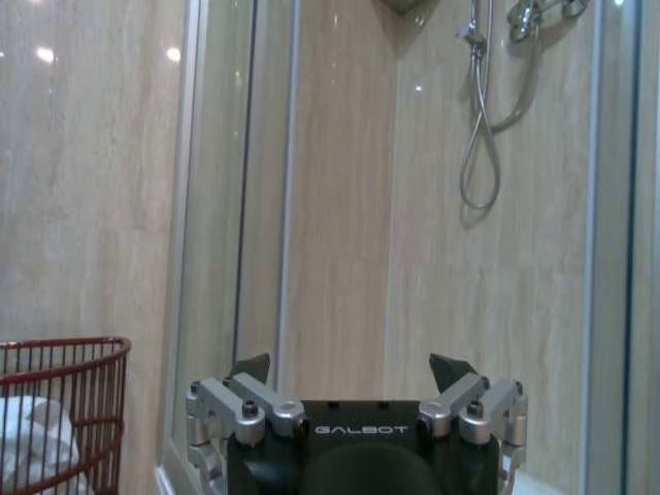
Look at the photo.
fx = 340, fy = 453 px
1. Determine whether the spot at pixel (x=65, y=146) is positioned farther from the camera than the spot at pixel (x=615, y=316).
yes
2. In this picture, how far from the camera is the hamper near (x=62, y=356)? Tell me briefly.
About 74.6 centimeters.
3. From the spot at pixel (x=113, y=129), how far is the spot at pixel (x=103, y=34)? Tell me briefly.
Approximately 17.4 centimeters.
4. how far away is the spot at pixel (x=146, y=269) from the hamper near (x=62, y=356)
Tell me briefly.
Roughly 22.7 centimeters in a straight line.
5. From this vantage point, how far off is the spot at pixel (x=154, y=278)? Answer in a sentence.
That's 88.0 centimeters.
6. How far is the spot at pixel (x=113, y=129) from where the picture was taken? Answer in a sentence.
The camera is 82.8 centimeters from the spot at pixel (x=113, y=129).
7. Which has more distance from the camera: the spot at pixel (x=146, y=269) or the spot at pixel (x=432, y=67)? Tell me briefly.
The spot at pixel (x=432, y=67), I'd say.
8. Tell me how far into the scene the spot at pixel (x=103, y=34) sits, measured from the camera. Answer in a sentence.
I'd say 81.5 centimeters.
